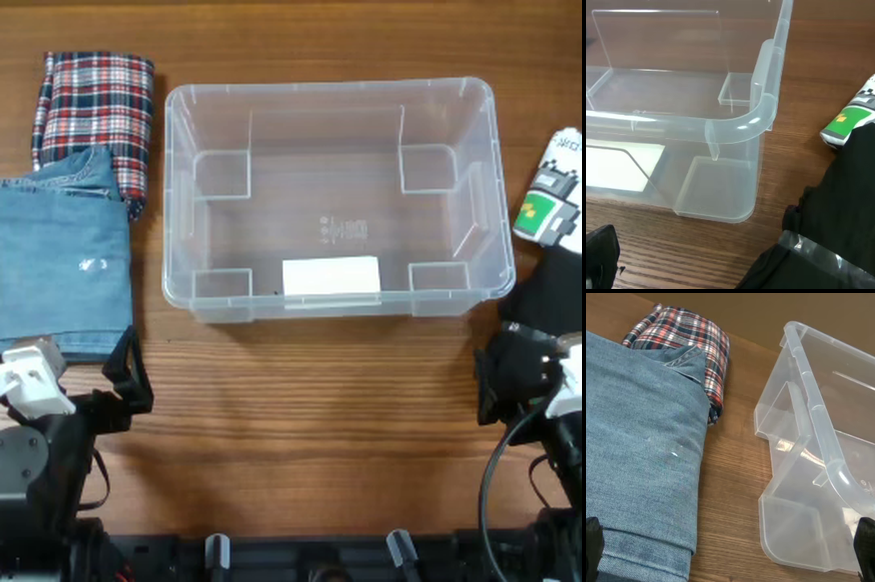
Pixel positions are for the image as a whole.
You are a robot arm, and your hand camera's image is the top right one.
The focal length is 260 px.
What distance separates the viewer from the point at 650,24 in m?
0.40

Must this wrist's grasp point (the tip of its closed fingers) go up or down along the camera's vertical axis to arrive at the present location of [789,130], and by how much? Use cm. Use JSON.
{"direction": "up", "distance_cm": 5.2}

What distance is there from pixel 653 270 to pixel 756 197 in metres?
0.11

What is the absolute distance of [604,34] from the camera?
0.43 metres

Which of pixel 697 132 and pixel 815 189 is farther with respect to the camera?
pixel 815 189

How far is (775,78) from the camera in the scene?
17.4cm

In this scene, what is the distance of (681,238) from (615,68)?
34.6 cm

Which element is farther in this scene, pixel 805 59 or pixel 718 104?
pixel 805 59

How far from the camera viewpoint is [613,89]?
0.42 metres

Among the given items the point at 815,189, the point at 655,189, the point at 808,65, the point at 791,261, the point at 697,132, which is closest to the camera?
the point at 697,132

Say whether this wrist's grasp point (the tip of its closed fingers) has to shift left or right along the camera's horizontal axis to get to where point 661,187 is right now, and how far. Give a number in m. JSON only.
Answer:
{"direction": "left", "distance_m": 0.066}

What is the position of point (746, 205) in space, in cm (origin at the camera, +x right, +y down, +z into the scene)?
(1.5, 5.5, 23.4)

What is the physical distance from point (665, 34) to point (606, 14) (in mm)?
99

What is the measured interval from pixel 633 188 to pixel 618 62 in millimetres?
281

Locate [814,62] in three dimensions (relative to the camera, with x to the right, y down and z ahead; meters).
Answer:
(0.140, -0.137, 0.423)

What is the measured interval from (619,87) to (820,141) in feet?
1.04

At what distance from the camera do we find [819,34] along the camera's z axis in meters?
0.49

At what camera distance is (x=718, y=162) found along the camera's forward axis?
0.591ft

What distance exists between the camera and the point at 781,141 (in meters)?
0.31

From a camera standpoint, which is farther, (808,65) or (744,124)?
(808,65)

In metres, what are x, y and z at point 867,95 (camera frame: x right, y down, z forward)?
(0.178, -0.064, 0.325)

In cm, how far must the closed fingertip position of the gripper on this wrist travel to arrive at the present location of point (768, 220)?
15.4

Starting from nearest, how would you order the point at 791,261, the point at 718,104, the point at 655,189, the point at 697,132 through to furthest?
the point at 697,132
the point at 791,261
the point at 655,189
the point at 718,104

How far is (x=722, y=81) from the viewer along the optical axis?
1.336 ft

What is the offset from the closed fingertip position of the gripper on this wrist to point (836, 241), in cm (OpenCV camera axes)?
(6.2, 2.9, 7.1)

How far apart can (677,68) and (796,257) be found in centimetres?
35.5

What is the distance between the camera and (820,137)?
284 millimetres
